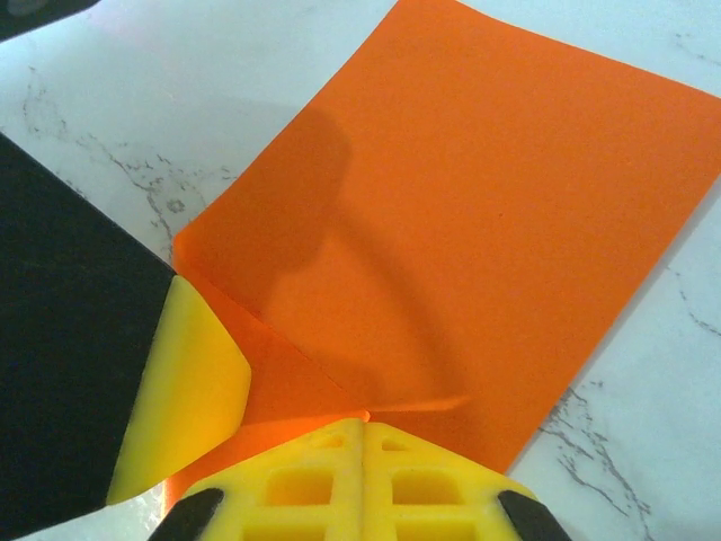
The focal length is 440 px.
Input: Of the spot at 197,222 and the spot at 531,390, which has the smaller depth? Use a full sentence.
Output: Out of the spot at 197,222 and the spot at 531,390, closest to the camera is the spot at 531,390.
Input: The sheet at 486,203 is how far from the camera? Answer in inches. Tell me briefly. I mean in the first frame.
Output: The depth at the sheet at 486,203 is 4.3 inches.
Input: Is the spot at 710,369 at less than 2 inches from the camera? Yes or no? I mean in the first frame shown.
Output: No
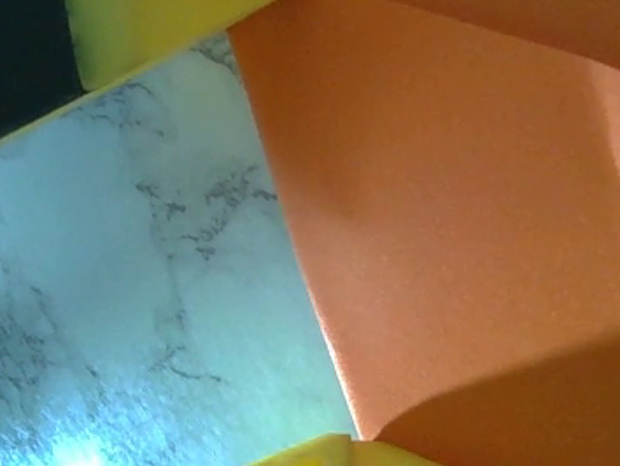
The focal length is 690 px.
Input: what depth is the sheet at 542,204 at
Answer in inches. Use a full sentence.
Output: Measured from the camera, the sheet at 542,204 is 3.0 inches away.
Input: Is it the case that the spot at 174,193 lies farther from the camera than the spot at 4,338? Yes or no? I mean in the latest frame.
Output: No
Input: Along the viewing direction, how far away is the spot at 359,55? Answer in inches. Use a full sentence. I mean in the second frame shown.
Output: The estimated depth of the spot at 359,55 from the camera is 3.5 inches.
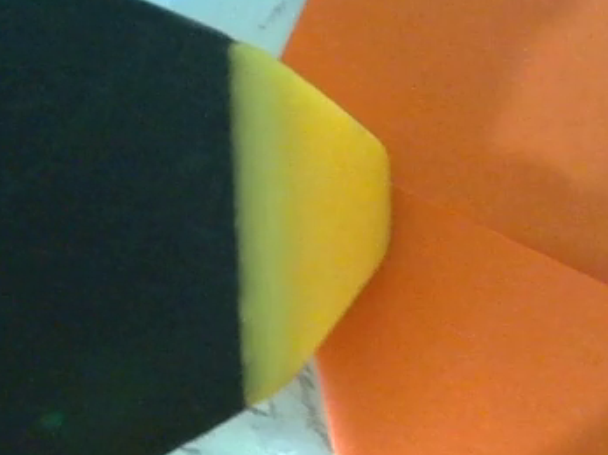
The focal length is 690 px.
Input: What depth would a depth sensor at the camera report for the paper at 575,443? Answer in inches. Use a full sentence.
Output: The distance from the camera to the paper at 575,443 is 3.4 inches.
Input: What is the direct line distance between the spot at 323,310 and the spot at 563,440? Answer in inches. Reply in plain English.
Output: Straight-line distance, the spot at 323,310 to the spot at 563,440: 1.4 inches.
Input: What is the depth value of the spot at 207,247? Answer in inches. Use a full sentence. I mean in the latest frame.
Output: Measured from the camera, the spot at 207,247 is 2.5 inches away.
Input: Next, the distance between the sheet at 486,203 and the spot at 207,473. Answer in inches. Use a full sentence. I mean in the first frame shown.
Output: The spot at 207,473 lies at a distance from the sheet at 486,203 of about 3.6 inches.
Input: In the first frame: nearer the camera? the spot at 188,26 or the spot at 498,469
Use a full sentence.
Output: Out of the spot at 188,26 and the spot at 498,469, closest to the camera is the spot at 498,469.
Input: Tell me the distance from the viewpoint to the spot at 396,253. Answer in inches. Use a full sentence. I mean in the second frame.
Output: From where the picture was taken, the spot at 396,253 is about 3.5 inches away.
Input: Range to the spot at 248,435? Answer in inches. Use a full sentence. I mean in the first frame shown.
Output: Relative to the camera, the spot at 248,435 sits at a depth of 4.0 inches.
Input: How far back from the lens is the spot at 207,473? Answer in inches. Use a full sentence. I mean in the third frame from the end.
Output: The spot at 207,473 lies at roughly 4.0 inches from the camera.
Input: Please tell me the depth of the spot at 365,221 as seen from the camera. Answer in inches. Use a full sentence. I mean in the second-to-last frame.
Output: Looking through the camera, the spot at 365,221 is about 3.5 inches away.
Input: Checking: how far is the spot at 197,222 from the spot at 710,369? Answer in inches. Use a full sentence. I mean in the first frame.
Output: The spot at 710,369 lies at a distance from the spot at 197,222 of about 5.0 inches.
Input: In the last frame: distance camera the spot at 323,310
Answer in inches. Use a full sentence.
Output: Seen from the camera, the spot at 323,310 lies at a depth of 3.0 inches.
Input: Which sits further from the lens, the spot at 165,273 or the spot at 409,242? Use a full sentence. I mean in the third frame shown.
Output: Of the spot at 409,242 and the spot at 165,273, the camera is farther from the spot at 409,242.
